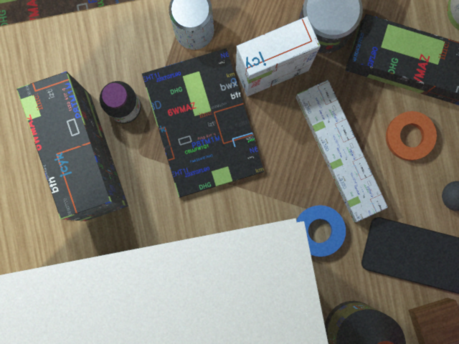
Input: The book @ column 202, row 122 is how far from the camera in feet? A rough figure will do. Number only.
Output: 4
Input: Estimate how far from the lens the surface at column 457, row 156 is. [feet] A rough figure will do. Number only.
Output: 4
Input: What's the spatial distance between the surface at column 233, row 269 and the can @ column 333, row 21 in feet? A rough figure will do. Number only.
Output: 2
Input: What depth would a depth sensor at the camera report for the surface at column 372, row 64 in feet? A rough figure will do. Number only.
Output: 4
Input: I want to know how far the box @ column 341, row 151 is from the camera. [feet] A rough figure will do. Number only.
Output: 4
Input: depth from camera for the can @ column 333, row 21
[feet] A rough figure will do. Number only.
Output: 4
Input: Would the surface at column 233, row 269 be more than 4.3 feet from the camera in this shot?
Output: No.
